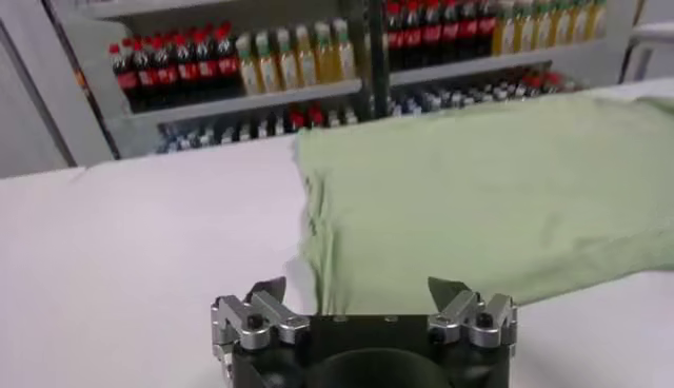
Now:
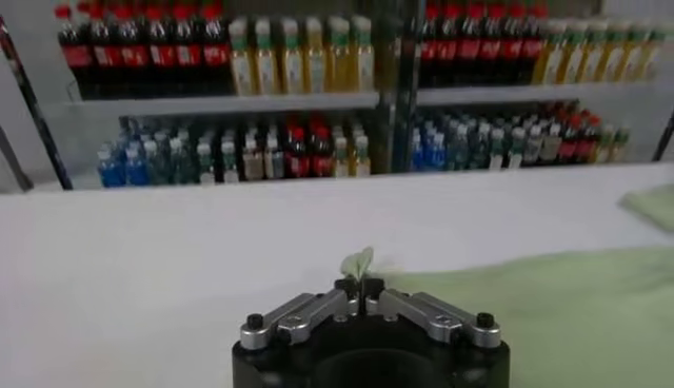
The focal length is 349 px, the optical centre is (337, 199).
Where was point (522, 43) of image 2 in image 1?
[477, 22]
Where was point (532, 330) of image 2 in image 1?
[383, 180]
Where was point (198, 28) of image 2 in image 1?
[212, 47]
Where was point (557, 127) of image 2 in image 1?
[522, 88]
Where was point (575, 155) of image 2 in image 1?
hidden
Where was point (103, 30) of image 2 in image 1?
[144, 58]
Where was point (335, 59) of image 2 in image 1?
[321, 56]
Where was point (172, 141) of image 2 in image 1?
[201, 139]
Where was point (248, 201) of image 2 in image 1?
[251, 149]
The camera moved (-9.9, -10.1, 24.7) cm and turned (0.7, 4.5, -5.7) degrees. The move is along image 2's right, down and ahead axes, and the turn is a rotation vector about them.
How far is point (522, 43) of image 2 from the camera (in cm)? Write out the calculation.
Match in image 1: (477, 22)
Lens distortion: small
Without the rotation = (477, 22) rotated by (-0.7, -4.5, 5.7) degrees = (461, 45)
Parallax in x = 461 - 522 = -61 px
Pixels from centre = 461 - 337 = 124 px
Depth = (focal length * move right - pixels from centre * move ahead) / parallax = (349 * (-9.9) - 124 * 24.7) / (-61) = (-3455.1 - 3062.8) / (-61) = -6517.9 / (-61) = 106.9 cm
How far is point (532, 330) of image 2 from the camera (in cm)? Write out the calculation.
Match in image 1: (383, 180)
Lens distortion: small
Without the rotation = (383, 180) rotated by (-0.7, -4.5, 5.7) degrees = (357, 188)
Parallax in x = 357 - 532 = -175 px
Pixels from centre = 357 - 337 = 20 px
Depth = (focal length * move right - pixels from centre * move ahead) / parallax = (349 * (-9.9) - 20 * 24.7) / (-175) = (-3455.1 - 494) / (-175) = -3949.1 / (-175) = 22.6 cm
